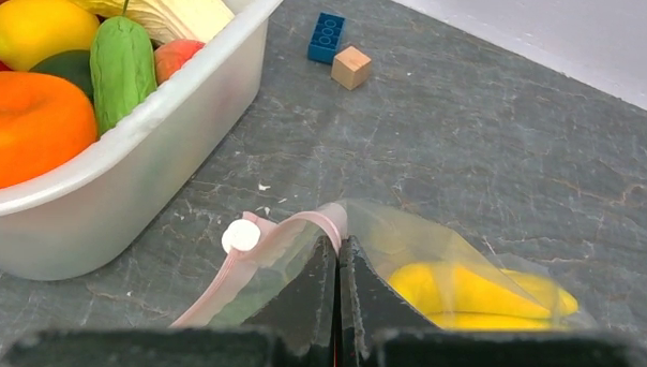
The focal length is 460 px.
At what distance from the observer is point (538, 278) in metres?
0.41

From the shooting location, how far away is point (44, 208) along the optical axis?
262mm

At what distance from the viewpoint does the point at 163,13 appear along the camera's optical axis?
0.40 metres

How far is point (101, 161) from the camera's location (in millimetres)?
248

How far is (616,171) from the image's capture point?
0.49m

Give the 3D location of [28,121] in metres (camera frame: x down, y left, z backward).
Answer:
(-0.032, 0.152, -0.245)

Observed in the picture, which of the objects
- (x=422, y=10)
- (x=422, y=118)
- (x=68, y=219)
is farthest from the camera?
(x=422, y=10)

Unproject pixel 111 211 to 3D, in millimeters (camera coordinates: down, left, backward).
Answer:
(19, 142, -317)

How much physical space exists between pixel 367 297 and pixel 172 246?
321 millimetres

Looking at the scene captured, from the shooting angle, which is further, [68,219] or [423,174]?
[423,174]

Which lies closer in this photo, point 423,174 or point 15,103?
point 15,103

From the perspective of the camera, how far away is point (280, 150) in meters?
0.45

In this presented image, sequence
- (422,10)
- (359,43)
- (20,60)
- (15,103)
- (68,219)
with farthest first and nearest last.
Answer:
(422,10)
(359,43)
(20,60)
(68,219)
(15,103)

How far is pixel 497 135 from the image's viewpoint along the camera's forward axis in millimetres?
501

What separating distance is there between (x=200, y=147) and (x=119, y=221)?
9.5cm

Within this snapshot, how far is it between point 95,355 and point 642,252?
522 millimetres

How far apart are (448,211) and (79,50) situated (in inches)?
13.57

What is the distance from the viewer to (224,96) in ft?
1.26

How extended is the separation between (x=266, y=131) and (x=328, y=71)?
11.4 centimetres

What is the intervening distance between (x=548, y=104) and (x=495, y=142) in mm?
107

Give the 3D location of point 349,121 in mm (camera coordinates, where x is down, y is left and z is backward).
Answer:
(-64, -28, -487)

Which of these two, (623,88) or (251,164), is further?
(623,88)

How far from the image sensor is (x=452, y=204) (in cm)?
44.1
